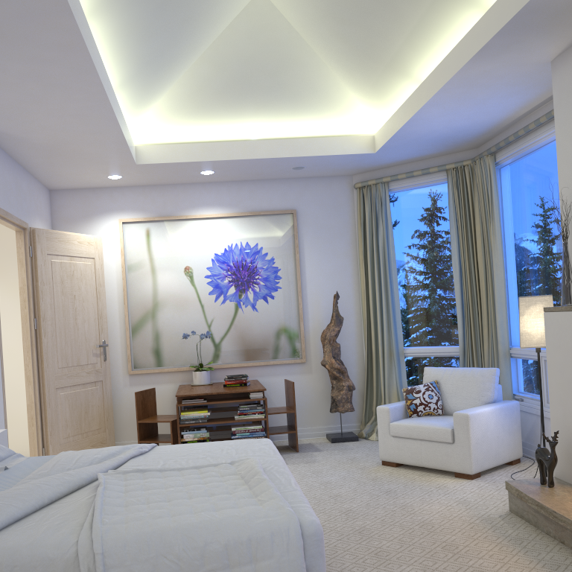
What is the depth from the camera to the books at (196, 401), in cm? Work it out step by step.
Edge pixels: (181, 402), (206, 400)
True size across the view ≈ 20.6 cm
Size in the image = √((206 − 181)² + (402 − 400)²) = 25 px
Focal length ≈ 660 px
Depth = focal length × true size / size in the image = 660 × 20.6 / 25 = 543.8 cm
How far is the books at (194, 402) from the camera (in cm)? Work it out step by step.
Edge pixels: (182, 402), (207, 401)
True size across the view ≈ 20.8 cm
Size in the image = √((207 − 182)² + (402 − 401)²) = 25 px
Depth = focal length × true size / size in the image = 660 × 20.8 / 25 = 549.1 cm
